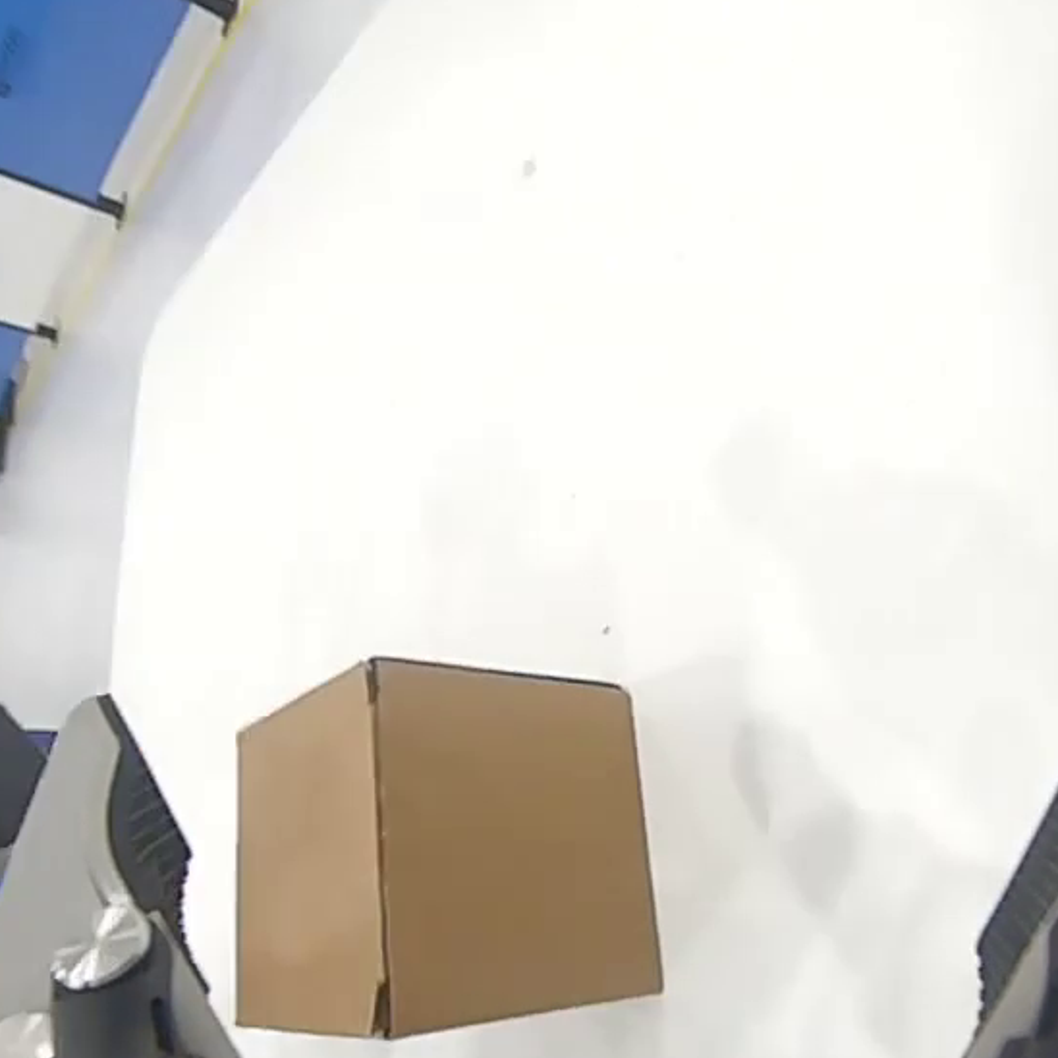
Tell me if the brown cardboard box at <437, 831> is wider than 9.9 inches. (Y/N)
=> N
